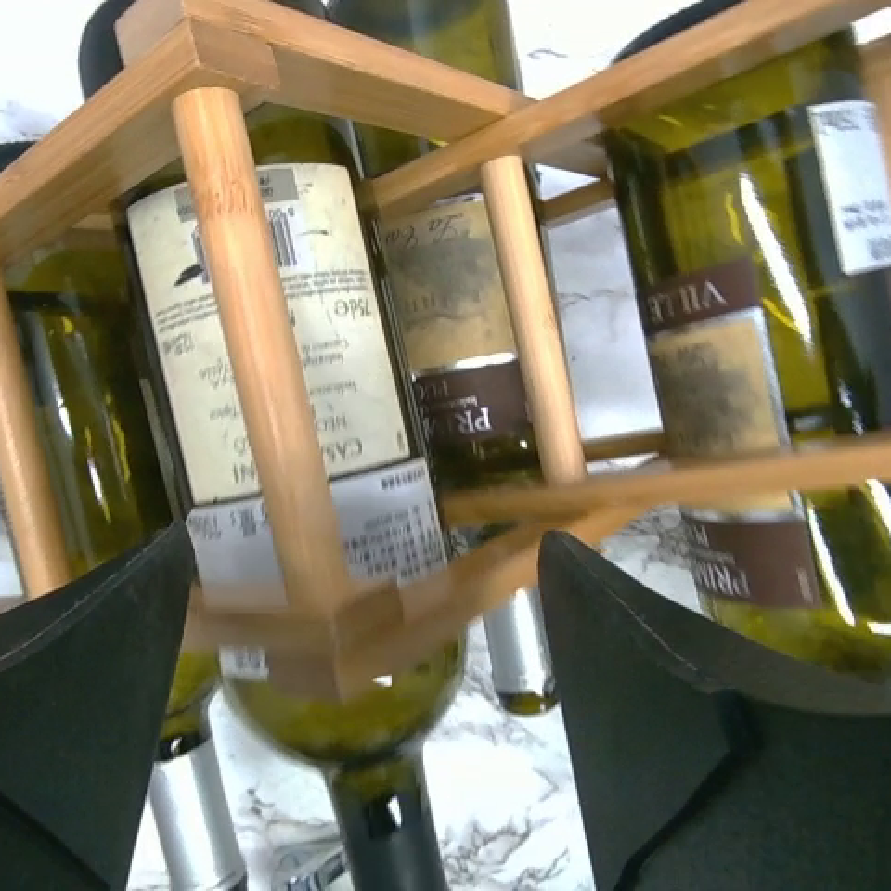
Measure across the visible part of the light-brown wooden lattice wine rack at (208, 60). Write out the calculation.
Real size ≈ 13.5 cm
Opposite edges: (391, 49), (391, 667)
Size in the image = 667 - 49 = 618 px
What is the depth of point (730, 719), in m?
0.066
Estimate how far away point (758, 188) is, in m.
0.194
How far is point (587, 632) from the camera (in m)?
0.114
